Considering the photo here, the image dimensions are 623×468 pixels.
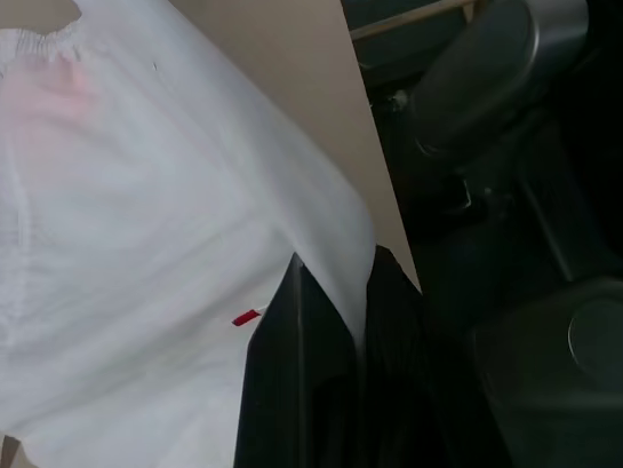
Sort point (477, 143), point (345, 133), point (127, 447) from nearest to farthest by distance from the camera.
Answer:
point (127, 447) → point (345, 133) → point (477, 143)

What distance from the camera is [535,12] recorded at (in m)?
0.341

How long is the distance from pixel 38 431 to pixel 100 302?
0.263 ft

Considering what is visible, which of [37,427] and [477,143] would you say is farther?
[477,143]

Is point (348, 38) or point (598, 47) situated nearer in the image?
point (348, 38)

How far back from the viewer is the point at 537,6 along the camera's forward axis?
342mm

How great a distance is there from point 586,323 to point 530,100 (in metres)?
0.187

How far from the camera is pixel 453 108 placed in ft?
1.398

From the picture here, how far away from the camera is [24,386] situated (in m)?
0.218

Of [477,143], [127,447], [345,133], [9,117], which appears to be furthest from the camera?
[477,143]

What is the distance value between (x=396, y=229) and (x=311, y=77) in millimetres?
103

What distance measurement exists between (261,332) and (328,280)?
1.3cm

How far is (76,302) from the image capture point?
0.210m

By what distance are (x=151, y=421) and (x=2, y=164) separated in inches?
8.01

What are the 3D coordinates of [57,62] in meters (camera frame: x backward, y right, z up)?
(-0.290, -0.171, 0.116)

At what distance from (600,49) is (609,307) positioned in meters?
0.185

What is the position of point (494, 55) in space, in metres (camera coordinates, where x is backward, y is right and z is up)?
(-0.366, 0.148, 0.145)

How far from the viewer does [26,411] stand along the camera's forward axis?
216 millimetres

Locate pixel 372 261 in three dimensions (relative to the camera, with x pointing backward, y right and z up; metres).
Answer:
(-0.074, 0.010, -0.005)

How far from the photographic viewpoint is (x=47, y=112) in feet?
0.899

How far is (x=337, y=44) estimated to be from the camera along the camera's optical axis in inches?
9.69

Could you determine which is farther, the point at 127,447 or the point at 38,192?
the point at 38,192

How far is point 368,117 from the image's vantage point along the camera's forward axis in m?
0.228
